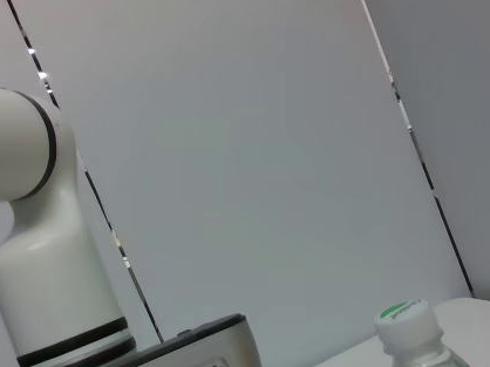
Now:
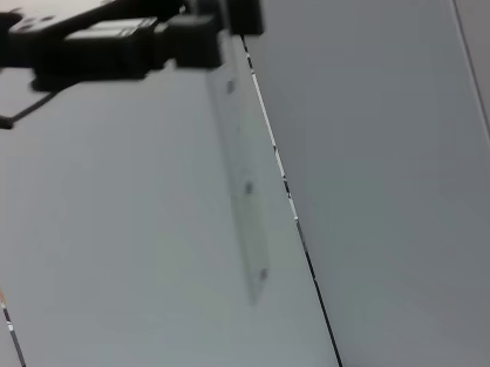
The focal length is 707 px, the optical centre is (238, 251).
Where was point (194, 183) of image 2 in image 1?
[296, 103]
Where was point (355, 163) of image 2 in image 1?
[474, 59]
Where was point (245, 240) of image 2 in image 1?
[355, 158]
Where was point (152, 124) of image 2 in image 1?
[248, 45]
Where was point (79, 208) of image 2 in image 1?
[182, 141]
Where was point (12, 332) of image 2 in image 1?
[129, 268]
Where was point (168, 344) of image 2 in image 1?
[284, 271]
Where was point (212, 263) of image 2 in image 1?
[322, 185]
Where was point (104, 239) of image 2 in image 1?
[210, 171]
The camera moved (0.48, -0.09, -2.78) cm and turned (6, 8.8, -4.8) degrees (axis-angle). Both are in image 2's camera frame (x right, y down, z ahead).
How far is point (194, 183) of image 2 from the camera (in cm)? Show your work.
Match in image 1: (296, 103)
Lens distortion: small
Without the rotation = (296, 103) rotated by (-6, -8.8, 4.8) degrees = (196, 180)
Disparity in y = 180 - 183 = -3 px, too small to triangulate
Depth by eye ~ 94.5 cm
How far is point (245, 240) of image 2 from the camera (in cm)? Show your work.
Match in image 1: (355, 158)
Lens distortion: small
Without the rotation = (355, 158) rotated by (-6, -8.8, 4.8) degrees = (249, 239)
Disparity in x = 249 - 245 = 4 px, too small to triangulate
Depth by eye ~ 96.9 cm
